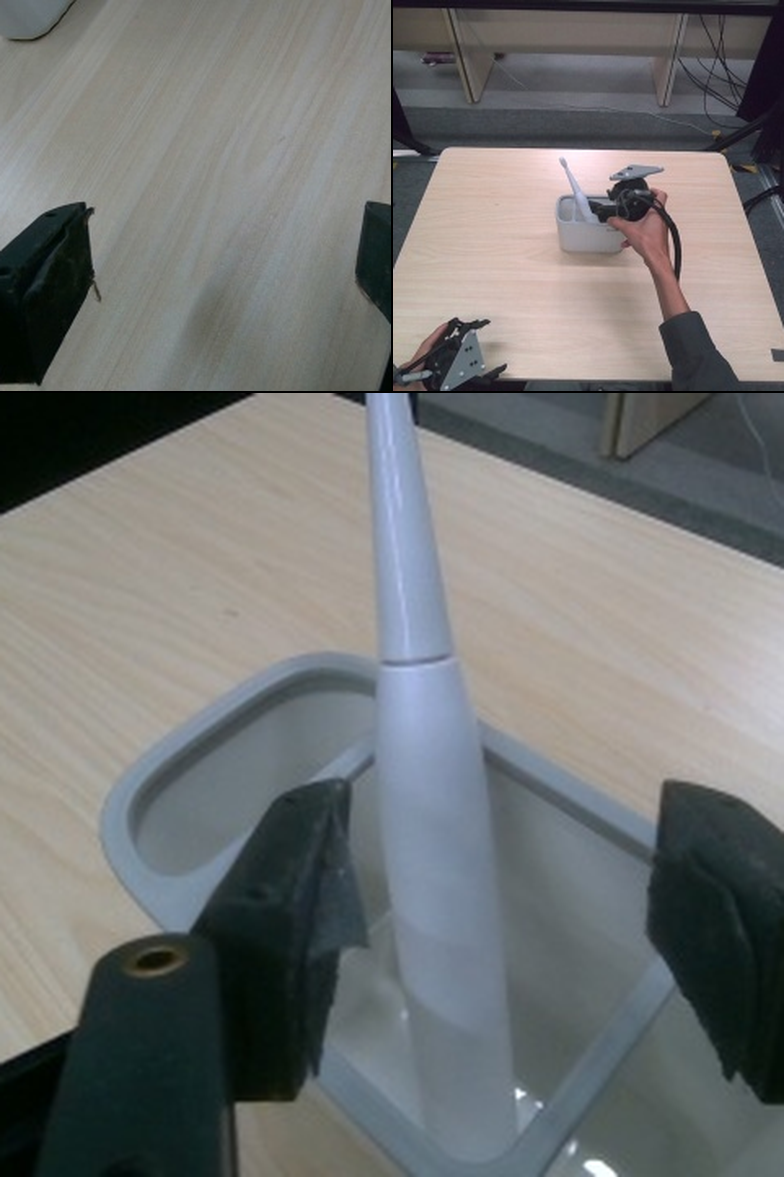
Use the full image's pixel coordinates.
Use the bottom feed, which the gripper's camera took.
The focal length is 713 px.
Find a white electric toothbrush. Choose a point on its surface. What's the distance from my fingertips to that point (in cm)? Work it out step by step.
Where the fingertips would meet: pixel (492, 825), depth ~ 11.2 cm
White electric toothbrush: pixel (432, 884), depth ~ 14.9 cm
Forward = object depth - fingertip depth = 14.9 - 11.2 = 3.7 cm
Right of the fingertips ~ -1.0 cm
Down from the fingertips ~ 1.4 cm
Straight-line distance = sqrt(forward**2 + right**2 + down**2) = sqrt(3.7**2 + (-1.0)**2 + 1.4**2) = 4.1 cm
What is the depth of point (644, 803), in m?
0.283
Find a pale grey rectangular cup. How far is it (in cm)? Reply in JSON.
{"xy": [139, 799], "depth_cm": 15.2}
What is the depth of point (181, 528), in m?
0.405
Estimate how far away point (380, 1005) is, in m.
0.229
